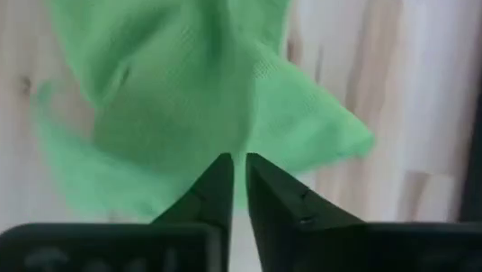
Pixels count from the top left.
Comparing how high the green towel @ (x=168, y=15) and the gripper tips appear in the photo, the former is higher.
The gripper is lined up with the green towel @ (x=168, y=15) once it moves 36 mm to the left and 49 mm up.
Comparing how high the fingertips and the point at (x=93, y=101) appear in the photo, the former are lower.
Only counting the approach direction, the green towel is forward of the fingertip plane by 85 mm.
